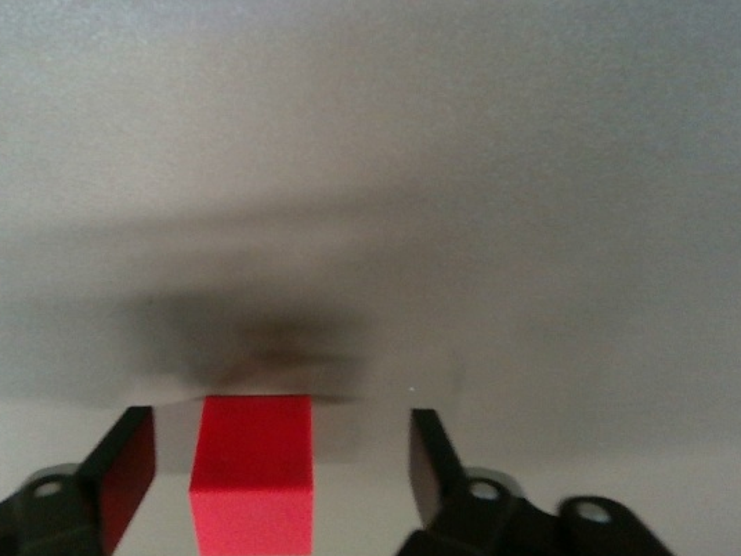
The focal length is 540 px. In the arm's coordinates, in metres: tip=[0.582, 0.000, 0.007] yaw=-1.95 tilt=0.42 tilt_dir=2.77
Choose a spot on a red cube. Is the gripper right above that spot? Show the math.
Red cube: at (253, 477)
Where the gripper would land: (281, 450)
Offset right in the picture ≈ -0.006 m
Offset up in the picture ≈ 0.010 m, ignoring height (the point only appears below the landing spot because of the viewpoint)
Picture right, in the arm's axes = (cos(yaw), sin(yaw)) = (cos(-1.95), sin(-1.95)) = (-0.370, -0.929)
Picture up, in the arm's axes = (-sin(yaw), cos(yaw)) = (0.929, -0.370)
Move = offset right × picture right + offset up × picture up = -0.006 × (-0.370, -0.929) + 0.010 × (0.929, -0.370) = (0.012, 0.002) m
New position = tip + move = (0.582, 0.000) + (0.012, 0.002) = (0.594, 0.002) m
Distance to move = √(0.012² + 0.002²) = 0.012 m
Lined up (within 0.02 m)? 0.012 < 0.02, so yes
